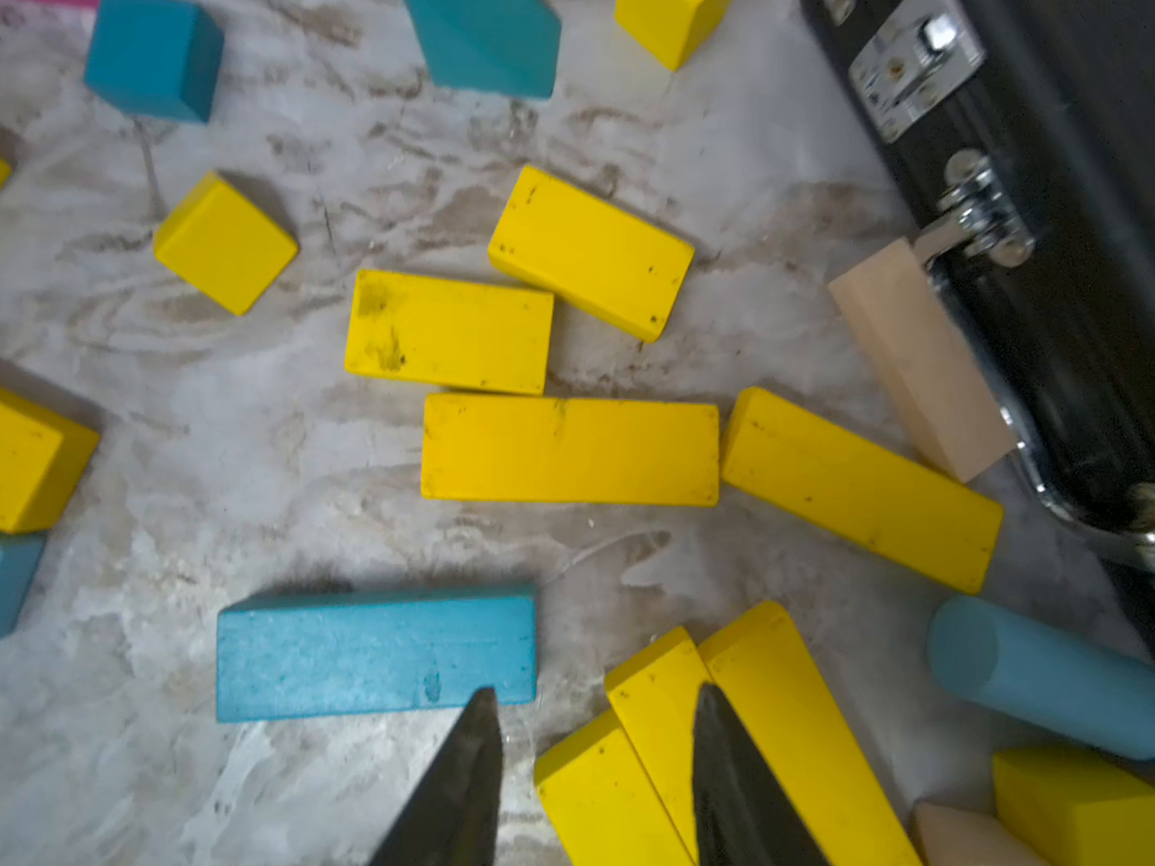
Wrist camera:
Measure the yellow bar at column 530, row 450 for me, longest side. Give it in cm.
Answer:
Estimated 8.9 cm.
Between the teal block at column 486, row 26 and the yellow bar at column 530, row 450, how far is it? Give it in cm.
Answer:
Roughly 12.1 cm.
